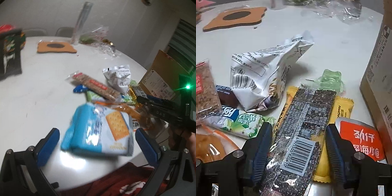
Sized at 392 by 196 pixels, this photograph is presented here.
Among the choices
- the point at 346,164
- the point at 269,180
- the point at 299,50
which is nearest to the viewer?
the point at 346,164

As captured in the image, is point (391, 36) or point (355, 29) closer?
point (391, 36)

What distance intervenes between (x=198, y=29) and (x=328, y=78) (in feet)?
1.478

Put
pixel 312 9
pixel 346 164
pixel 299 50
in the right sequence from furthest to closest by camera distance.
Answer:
pixel 312 9 → pixel 299 50 → pixel 346 164

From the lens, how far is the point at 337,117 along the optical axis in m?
0.141

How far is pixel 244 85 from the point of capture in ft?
0.497

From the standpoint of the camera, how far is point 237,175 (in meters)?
0.065

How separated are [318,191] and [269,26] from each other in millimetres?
367

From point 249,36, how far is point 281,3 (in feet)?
0.833

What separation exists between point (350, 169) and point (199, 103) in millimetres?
153

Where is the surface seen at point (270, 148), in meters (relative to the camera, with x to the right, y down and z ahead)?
(-0.019, 0.040, 0.112)

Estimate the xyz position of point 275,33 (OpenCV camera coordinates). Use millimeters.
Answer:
(-43, -145, 310)

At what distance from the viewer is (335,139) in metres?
0.098

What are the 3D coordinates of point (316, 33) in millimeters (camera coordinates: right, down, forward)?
(53, -149, 316)

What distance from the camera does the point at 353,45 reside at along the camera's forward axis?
283 millimetres

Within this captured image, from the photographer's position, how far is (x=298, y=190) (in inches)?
3.59

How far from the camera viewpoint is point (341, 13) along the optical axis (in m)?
0.402

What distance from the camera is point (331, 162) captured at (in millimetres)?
95

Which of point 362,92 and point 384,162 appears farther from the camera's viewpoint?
point 362,92

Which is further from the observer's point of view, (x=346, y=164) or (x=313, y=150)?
(x=313, y=150)

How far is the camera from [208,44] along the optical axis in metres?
0.287

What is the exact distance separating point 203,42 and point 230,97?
0.243m

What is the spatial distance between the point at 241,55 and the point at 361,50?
24.0 centimetres
